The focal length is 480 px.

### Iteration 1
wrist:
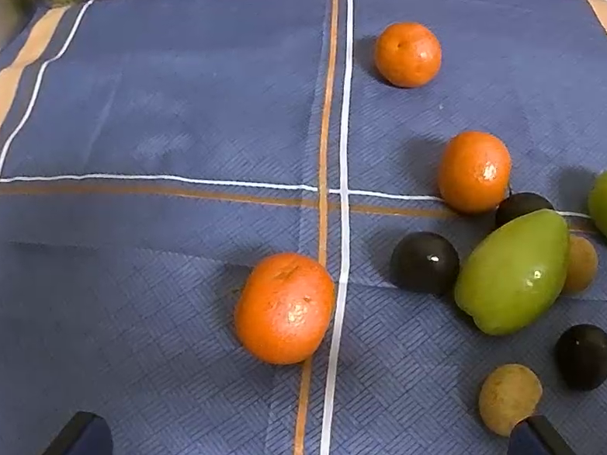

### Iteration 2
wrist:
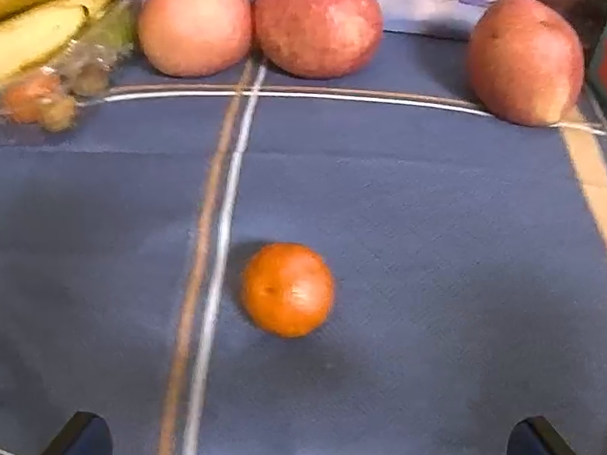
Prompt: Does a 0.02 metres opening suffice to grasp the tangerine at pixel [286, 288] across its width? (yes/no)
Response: no

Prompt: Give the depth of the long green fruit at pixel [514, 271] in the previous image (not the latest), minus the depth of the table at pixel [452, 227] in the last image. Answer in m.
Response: -0.06 metres

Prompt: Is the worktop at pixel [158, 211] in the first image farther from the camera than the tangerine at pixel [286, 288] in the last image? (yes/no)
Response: yes

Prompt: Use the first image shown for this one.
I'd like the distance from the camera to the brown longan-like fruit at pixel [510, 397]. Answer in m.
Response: about 0.16 metres

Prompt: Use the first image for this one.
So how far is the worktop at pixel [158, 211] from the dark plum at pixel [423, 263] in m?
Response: about 0.12 metres

